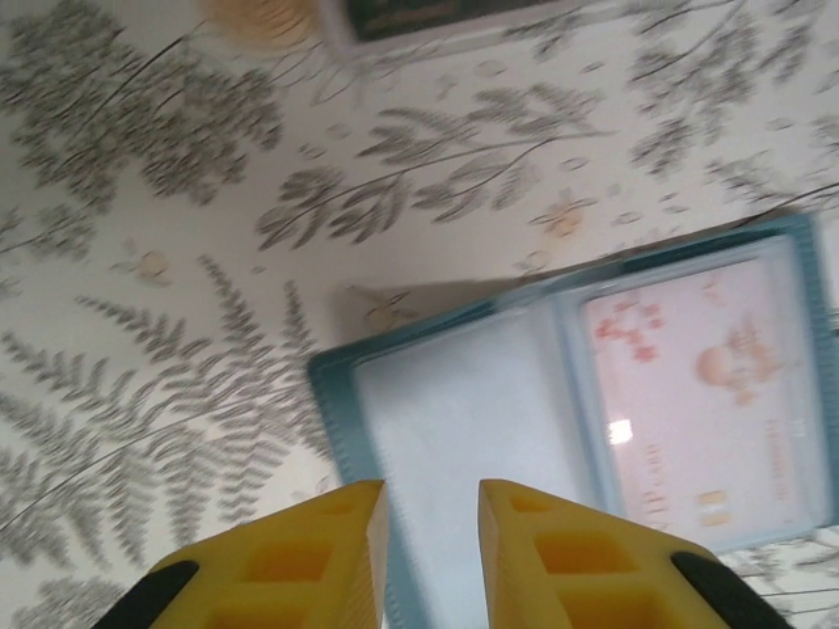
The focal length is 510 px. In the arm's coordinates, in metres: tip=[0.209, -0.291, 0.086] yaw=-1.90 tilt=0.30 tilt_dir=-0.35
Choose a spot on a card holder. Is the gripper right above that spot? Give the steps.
Card holder: at (496, 387)
Going straight down, the gripper lands at: (430, 386)
Offset right in the picture ≈ 0.022 m
Offset up in the picture ≈ -0.001 m
Picture right, in the arm's axes = (cos(yaw), sin(yaw)) = (cos(-1.90), sin(-1.90)) = (-0.323, -0.946)
Picture up, in the arm's axes = (-sin(yaw), cos(yaw)) = (0.946, -0.323)
Move = offset right × picture right + offset up × picture up = 0.022 × (-0.323, -0.946) + (-0.001) × (0.946, -0.323) = (-0.008, -0.020) m
Goal = tip + move = (0.209, -0.291) + (-0.008, -0.020) = (0.201, -0.311) m
Length of the move = √((-0.008)² + (-0.020)²) = 0.022 m
Lined up (within 0.02 m)? 0.022 ≥ 0.02, so no
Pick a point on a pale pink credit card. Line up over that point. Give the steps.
Pale pink credit card: at (691, 363)
Going straight down, the gripper lands at: (430, 386)
Offset right in the picture ≈ 0.078 m
Offset up in the picture ≈ 0.009 m
Picture right, in the arm's axes = (cos(yaw), sin(yaw)) = (cos(-1.90), sin(-1.90)) = (-0.323, -0.946)
Picture up, in the arm's axes = (-sin(yaw), cos(yaw)) = (0.946, -0.323)
Move = offset right × picture right + offset up × picture up = 0.078 × (-0.323, -0.946) + 0.009 × (0.946, -0.323) = (-0.017, -0.077) m
Goal = tip + move = (0.209, -0.291) + (-0.017, -0.077) = (0.192, -0.368) m
Length of the move = √((-0.017)² + (-0.077)²) = 0.079 m
Lined up to begin with (within 0.02 m)? 0.079 ≥ 0.02, so no
